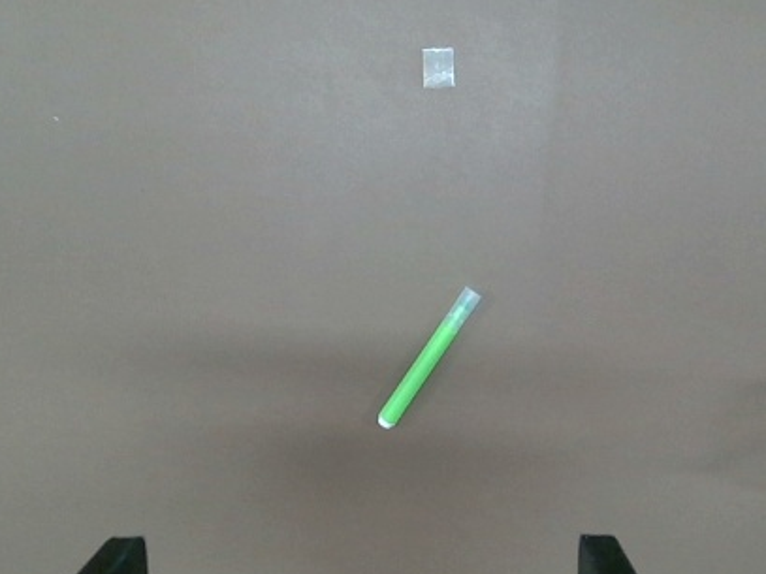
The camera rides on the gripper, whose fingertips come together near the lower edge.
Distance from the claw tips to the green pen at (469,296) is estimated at 422 mm.
